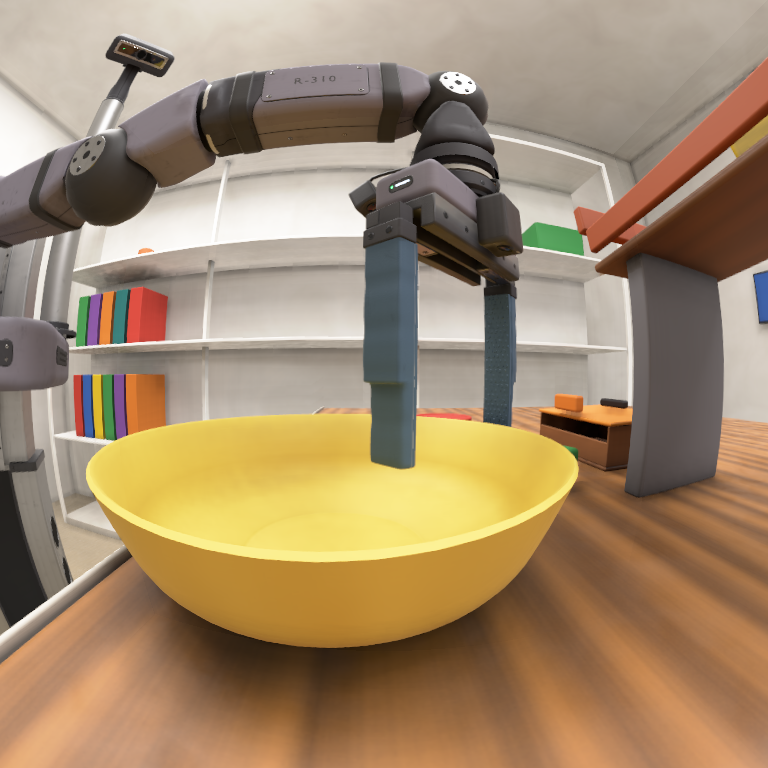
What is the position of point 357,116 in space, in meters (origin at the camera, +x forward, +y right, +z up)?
(0.205, -0.020, 0.206)

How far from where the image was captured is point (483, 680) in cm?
8.9

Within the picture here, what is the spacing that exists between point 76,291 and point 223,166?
1.465 m

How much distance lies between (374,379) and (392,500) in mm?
127

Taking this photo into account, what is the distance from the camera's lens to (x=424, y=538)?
0.204m

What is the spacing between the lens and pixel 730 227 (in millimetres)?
157

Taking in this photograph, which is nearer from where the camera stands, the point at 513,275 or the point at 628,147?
the point at 513,275

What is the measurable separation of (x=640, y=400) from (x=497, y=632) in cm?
25.1

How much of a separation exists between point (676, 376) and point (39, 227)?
0.644 meters

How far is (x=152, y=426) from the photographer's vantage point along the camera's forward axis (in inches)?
59.84

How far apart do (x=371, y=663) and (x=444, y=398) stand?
170.6 cm

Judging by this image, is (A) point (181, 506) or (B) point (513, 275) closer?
(A) point (181, 506)

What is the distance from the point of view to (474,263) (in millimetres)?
243

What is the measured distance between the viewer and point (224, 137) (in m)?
0.200

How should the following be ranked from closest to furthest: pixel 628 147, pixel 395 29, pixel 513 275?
pixel 513 275 < pixel 395 29 < pixel 628 147

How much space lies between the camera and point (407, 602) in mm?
74

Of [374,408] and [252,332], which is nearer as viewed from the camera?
[374,408]

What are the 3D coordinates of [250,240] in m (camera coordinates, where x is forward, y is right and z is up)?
(1.332, -0.590, 0.634)

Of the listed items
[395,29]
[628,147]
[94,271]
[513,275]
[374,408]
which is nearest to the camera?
[374,408]

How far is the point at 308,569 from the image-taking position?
2.45 inches

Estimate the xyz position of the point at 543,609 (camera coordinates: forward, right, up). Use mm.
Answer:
(128, 78, -110)

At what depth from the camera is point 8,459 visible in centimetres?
28.5

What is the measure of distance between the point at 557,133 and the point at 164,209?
278.7 cm
